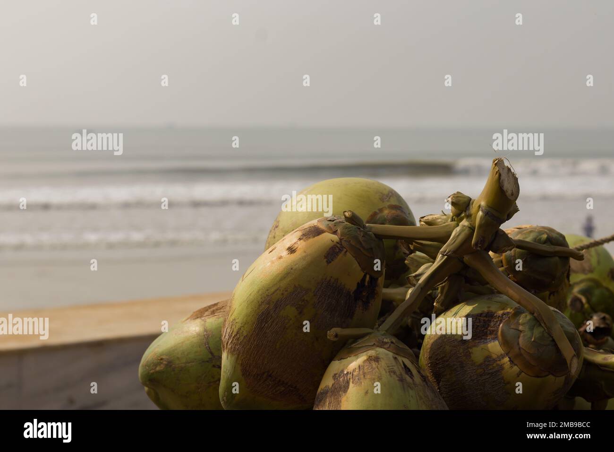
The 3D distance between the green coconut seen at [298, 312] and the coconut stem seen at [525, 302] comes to twenty-three centimetres.
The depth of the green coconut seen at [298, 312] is one hundred two centimetres.
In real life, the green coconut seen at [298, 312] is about twenty-three centimetres long.
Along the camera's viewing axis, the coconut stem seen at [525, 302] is one hundred centimetres out.
